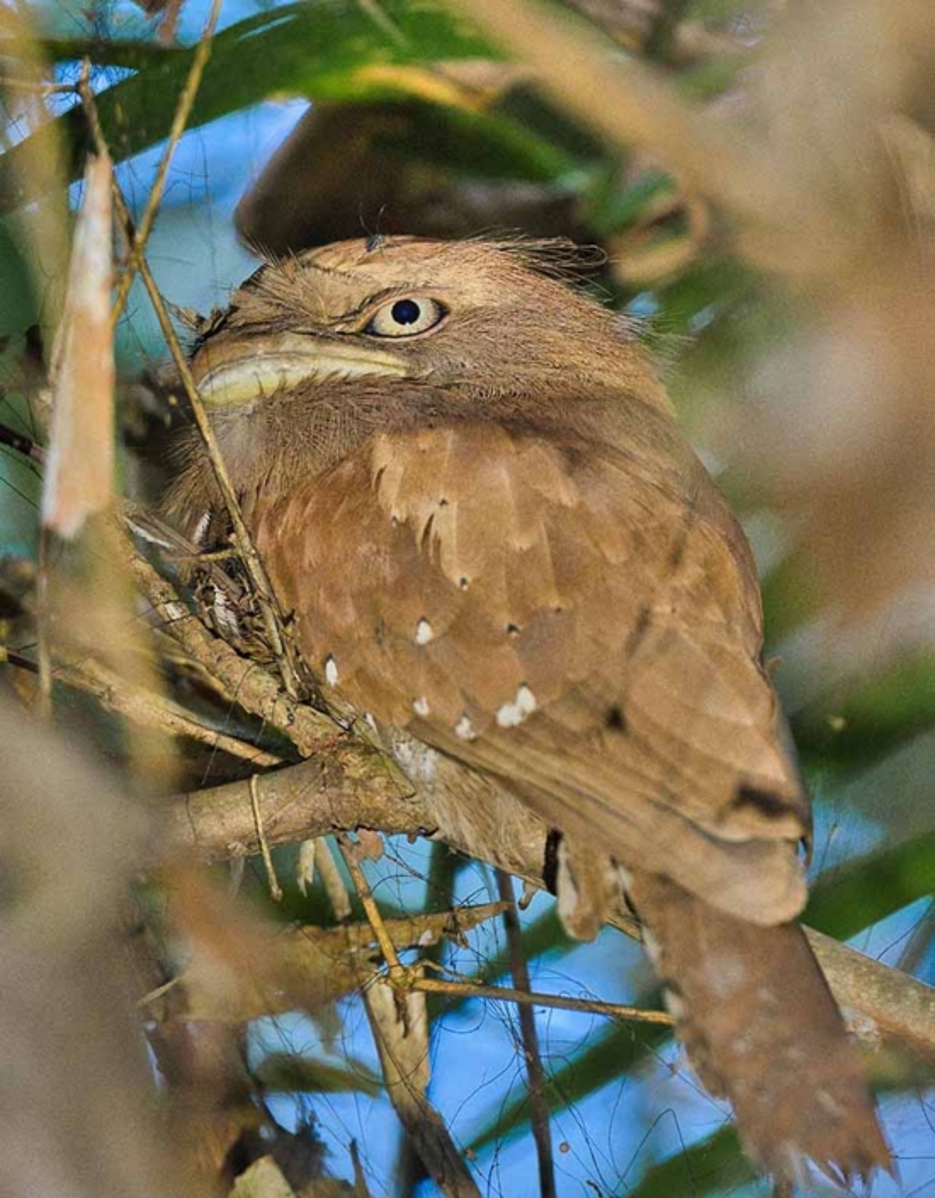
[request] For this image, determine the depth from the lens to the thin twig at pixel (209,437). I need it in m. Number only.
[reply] 0.422
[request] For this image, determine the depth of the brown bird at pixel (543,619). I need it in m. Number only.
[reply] 0.408
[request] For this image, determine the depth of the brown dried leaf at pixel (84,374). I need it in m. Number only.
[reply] 0.358
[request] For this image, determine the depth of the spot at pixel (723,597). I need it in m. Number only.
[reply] 0.430
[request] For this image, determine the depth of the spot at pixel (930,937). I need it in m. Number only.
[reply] 0.441
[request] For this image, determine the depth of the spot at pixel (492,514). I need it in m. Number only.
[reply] 0.423
